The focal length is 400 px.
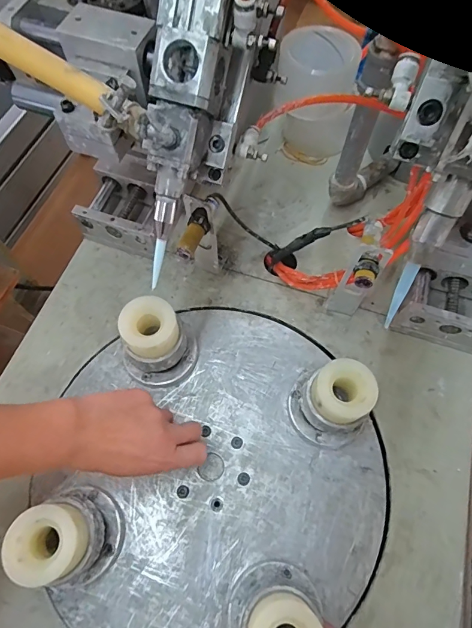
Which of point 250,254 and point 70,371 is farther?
point 250,254

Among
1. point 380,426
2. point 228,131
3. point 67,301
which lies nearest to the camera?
point 228,131

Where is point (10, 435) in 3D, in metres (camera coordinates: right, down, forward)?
(-0.144, 0.078, 0.253)

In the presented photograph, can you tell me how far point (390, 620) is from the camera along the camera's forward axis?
13.59 inches

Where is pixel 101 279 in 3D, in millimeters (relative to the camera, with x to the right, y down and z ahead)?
(-164, -43, 481)

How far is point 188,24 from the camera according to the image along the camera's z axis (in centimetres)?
22.6

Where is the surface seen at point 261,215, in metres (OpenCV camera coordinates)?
(0.034, -0.131, 0.527)

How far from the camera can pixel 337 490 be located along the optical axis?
1.276 ft

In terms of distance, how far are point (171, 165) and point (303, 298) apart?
26.6 cm

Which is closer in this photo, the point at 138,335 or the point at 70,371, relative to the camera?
the point at 138,335

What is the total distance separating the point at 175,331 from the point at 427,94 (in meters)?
0.269

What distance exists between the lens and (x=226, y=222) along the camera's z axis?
1.709ft

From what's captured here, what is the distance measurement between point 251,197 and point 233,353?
0.733 feet

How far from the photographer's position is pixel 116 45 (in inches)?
12.00

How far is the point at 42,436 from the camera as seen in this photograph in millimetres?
271

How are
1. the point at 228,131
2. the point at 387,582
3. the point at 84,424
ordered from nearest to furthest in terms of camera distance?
1. the point at 228,131
2. the point at 84,424
3. the point at 387,582

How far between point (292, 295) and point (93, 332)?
23.7 centimetres

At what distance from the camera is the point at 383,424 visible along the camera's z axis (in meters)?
0.417

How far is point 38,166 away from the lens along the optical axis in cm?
59.2

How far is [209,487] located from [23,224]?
486mm

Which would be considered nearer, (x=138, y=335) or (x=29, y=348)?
(x=138, y=335)

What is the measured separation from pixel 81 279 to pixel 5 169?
20.5 centimetres

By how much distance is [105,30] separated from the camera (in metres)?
0.308
